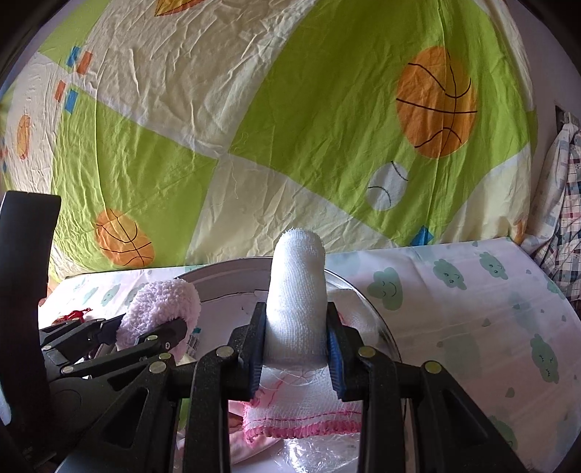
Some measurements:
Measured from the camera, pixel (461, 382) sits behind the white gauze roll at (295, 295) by 2.3 cm.
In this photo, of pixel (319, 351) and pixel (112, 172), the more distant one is pixel (112, 172).
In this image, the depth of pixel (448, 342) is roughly 16.5 cm.
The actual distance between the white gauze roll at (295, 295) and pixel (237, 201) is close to 23.9 cm.
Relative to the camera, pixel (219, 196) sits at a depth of 30.6 cm.
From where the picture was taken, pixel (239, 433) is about 11.4 cm away.
